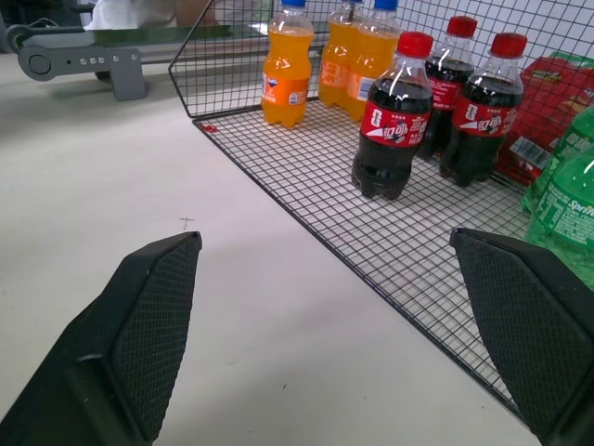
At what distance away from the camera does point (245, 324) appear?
24.9cm

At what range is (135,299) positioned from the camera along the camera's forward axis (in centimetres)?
6.5

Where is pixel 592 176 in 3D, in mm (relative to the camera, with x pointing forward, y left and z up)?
(259, -215, 32)

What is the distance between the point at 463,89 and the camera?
400 mm

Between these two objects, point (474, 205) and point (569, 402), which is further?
point (474, 205)

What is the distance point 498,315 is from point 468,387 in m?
0.18

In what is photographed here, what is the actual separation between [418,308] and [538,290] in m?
0.22

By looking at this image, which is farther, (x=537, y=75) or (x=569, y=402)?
(x=537, y=75)

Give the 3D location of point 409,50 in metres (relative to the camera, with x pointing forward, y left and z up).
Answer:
(0.342, -0.110, 0.161)

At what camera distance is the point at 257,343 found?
9.40 inches

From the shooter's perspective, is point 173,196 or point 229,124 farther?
point 229,124

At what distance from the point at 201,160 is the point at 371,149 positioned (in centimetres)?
19.1

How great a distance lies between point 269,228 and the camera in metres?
0.33

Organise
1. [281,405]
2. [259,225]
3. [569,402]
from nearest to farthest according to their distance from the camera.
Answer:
[569,402] < [281,405] < [259,225]

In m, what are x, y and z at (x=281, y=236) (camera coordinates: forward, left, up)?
(0.323, 0.009, -0.013)

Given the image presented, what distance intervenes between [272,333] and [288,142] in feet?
0.96

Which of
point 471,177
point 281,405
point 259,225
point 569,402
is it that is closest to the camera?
point 569,402

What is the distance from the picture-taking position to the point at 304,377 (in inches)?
8.79

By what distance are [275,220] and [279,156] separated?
5.13 inches

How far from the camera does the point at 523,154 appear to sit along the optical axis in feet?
1.46

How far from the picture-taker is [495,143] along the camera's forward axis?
0.41 metres

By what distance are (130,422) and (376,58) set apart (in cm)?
53.6

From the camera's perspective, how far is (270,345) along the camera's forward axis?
0.24m
